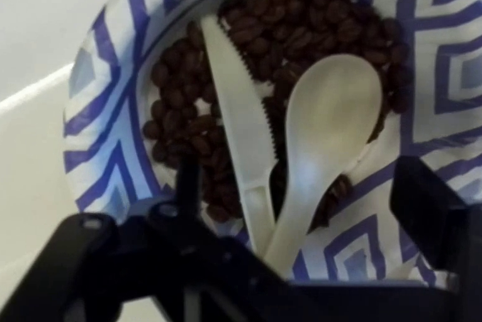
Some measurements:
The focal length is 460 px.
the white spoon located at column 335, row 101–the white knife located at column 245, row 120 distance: 3.5 cm.
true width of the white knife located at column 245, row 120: 1.6 cm.
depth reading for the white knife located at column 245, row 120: 17.2 cm.
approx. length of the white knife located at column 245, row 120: 7.9 cm.
